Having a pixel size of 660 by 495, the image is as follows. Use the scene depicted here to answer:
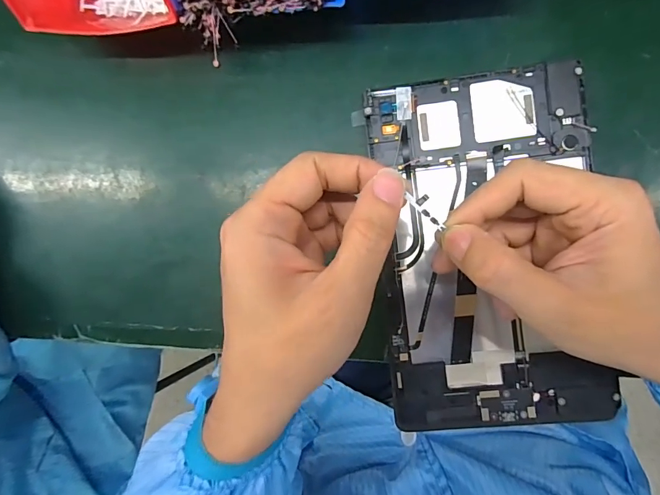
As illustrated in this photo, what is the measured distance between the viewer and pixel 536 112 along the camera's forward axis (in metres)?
0.258

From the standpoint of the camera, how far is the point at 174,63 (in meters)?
0.331

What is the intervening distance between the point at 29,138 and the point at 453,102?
1.145ft

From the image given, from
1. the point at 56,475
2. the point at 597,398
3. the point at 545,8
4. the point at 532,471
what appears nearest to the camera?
the point at 597,398

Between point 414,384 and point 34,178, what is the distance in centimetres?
35.7

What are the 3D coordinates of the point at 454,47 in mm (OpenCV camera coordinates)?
(97, -154, 296)

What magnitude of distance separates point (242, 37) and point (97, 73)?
12.5cm

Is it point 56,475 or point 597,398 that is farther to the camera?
point 56,475

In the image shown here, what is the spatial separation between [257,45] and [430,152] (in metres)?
0.169

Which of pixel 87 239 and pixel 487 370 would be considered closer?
pixel 487 370

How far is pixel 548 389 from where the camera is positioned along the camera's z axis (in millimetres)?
258

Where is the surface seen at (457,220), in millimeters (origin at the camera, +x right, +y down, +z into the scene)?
(61, -13, 182)

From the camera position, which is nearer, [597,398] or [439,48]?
[597,398]

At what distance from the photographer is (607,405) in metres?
0.248

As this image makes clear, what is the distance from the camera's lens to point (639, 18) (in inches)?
10.38

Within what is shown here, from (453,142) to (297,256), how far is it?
16.1 cm

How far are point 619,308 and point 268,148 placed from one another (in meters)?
0.256

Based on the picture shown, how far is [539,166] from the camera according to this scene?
16.2 cm

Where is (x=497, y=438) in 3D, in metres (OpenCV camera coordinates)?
(0.159, 0.181, 0.359)

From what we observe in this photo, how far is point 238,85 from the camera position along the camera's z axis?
32.1cm

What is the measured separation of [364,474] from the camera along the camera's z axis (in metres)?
0.349

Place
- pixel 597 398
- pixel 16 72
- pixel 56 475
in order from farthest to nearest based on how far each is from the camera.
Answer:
pixel 56 475
pixel 16 72
pixel 597 398

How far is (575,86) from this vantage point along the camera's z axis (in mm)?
249
